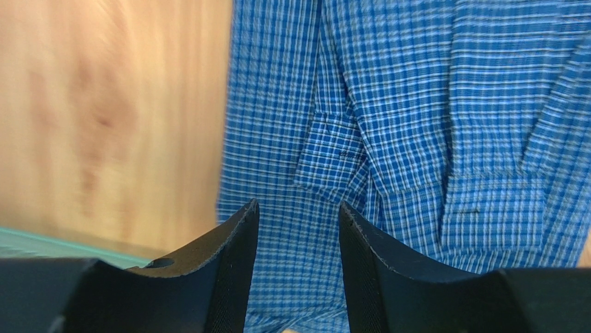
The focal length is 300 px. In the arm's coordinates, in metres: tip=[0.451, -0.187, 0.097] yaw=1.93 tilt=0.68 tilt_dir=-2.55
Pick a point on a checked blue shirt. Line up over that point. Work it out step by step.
Checked blue shirt: at (409, 111)
Spot straight below the gripper: (316, 175)
Error right in the picture: about 0.060 m
Error up in the picture: about 0.046 m
Picture right, in the arm's axes = (cos(yaw), sin(yaw)) = (cos(1.93), sin(1.93)) = (-0.352, 0.936)
Picture up, in the arm's axes = (-sin(yaw), cos(yaw)) = (-0.936, -0.352)
Move = error right * picture right + error up * picture up = 0.060 * (-0.352, 0.936) + 0.046 * (-0.936, -0.352) = (-0.064, 0.040) m
New position = tip + move = (0.451, -0.187) + (-0.064, 0.040) = (0.387, -0.147) m
Length of the move = sqrt((-0.064)^2 + 0.040^2) = 0.075 m
Lined up before moving (within 0.02 m)? 0.075 >= 0.02, so no
